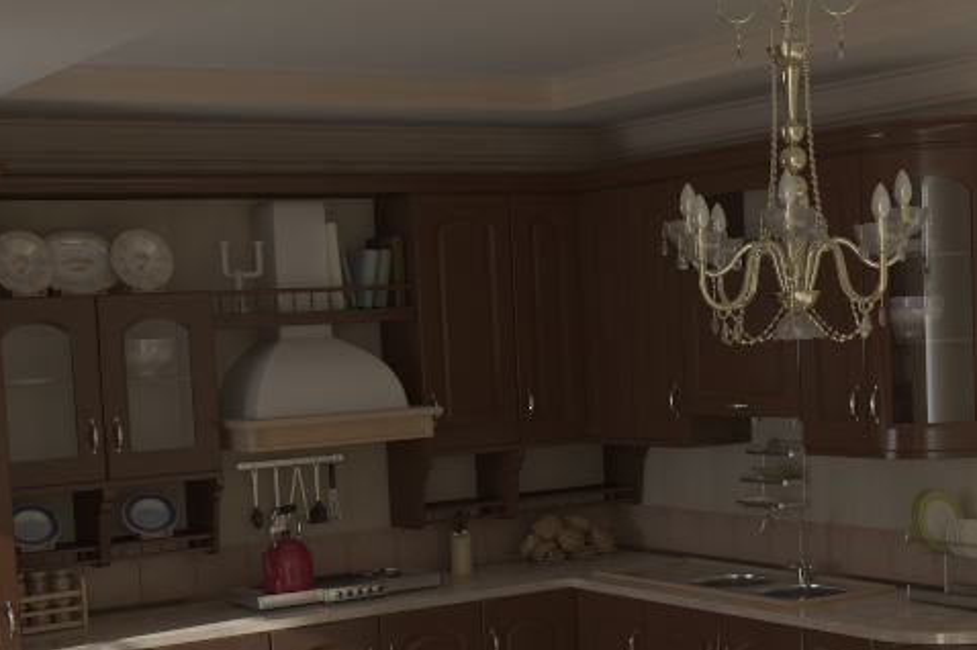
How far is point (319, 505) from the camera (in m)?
6.594
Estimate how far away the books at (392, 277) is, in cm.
659.6
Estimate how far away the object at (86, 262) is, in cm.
596.3
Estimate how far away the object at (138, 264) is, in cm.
602.3
